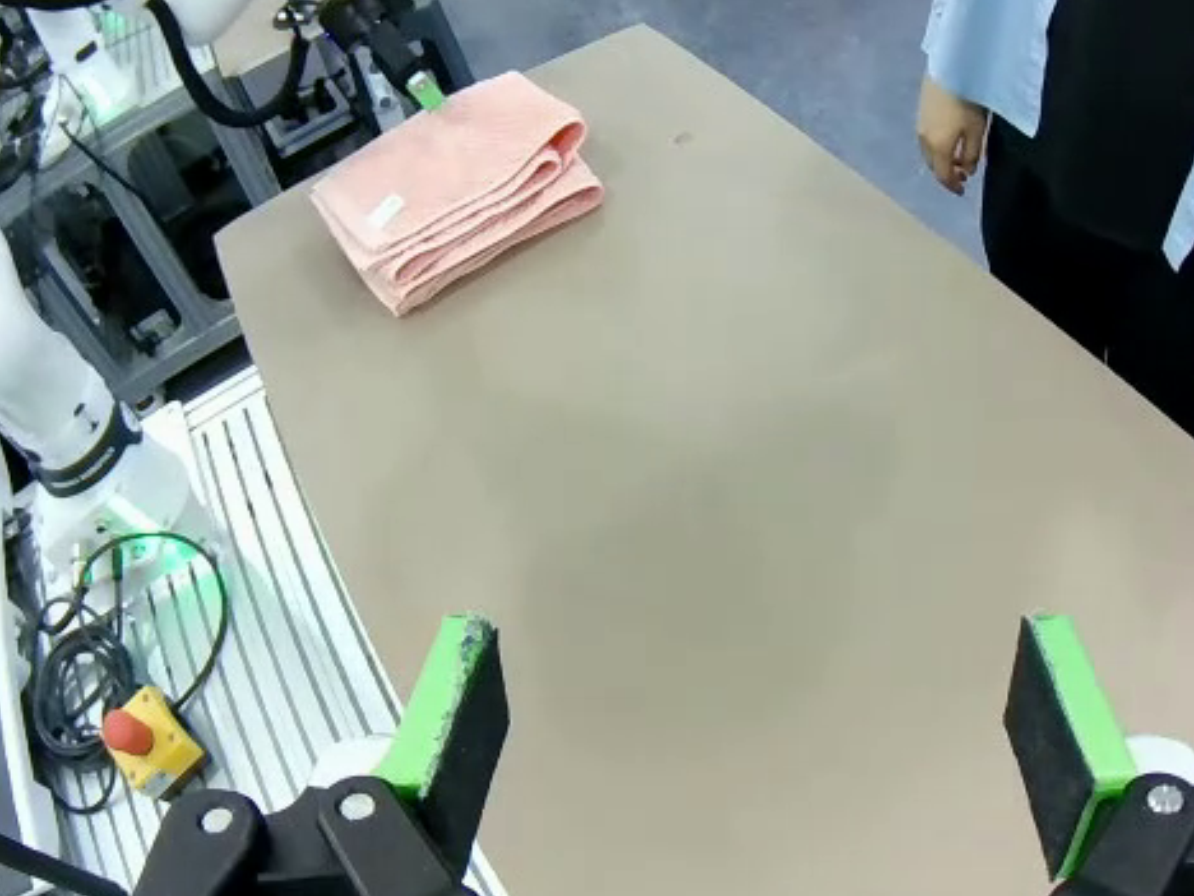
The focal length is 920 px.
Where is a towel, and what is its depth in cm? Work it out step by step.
Pixel: (460, 190)
Endpoints: (343, 252), (582, 119)
Size in the image = √((582 − 343)² + (252 − 119)²) = 274 px
Physical size ≈ 27.0 cm
Depth = focal length × physical size ÷ size in the image = 920 × 27.0 ÷ 274 = 90.7 cm
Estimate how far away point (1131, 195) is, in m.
0.692
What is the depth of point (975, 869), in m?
0.487
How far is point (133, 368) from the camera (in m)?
1.970
